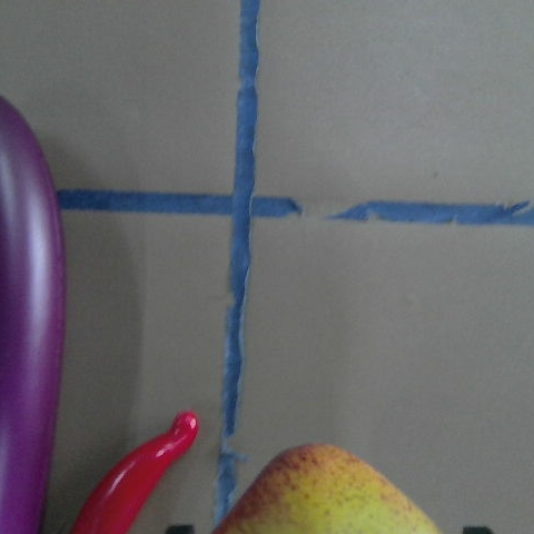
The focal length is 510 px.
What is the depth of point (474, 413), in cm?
23.9
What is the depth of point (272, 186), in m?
0.251
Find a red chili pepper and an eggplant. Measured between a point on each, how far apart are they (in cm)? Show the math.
Red chili pepper: at (110, 511), depth ≈ 21.8 cm
Eggplant: at (9, 250), depth ≈ 20.7 cm
Gap across the image ≈ 11.6 cm
Depth gap = 21.8 - 20.7 = 1.1 cm
Straight-line distance = √(gap across the image² + depth gap²) = √(11.6² + 1.1²) = 11.7 cm
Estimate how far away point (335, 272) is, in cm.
24.6
